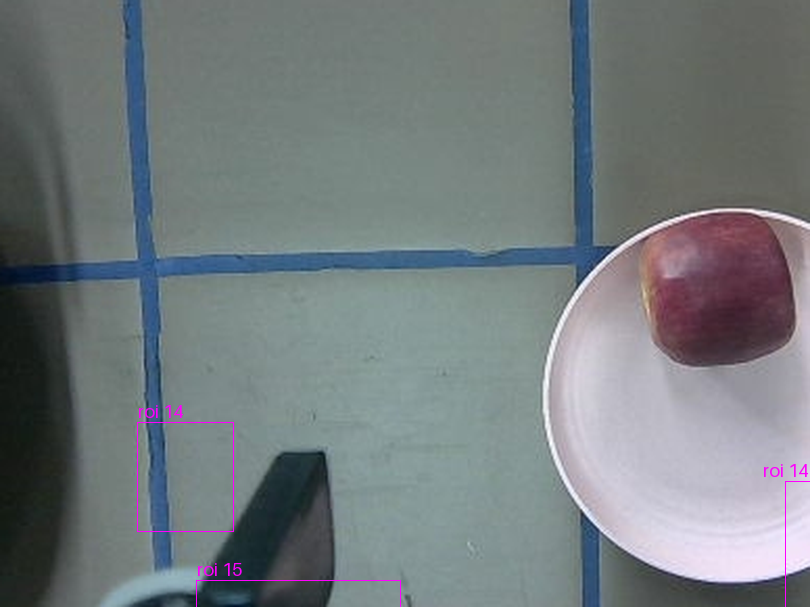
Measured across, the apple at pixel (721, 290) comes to 7.2 centimeters.
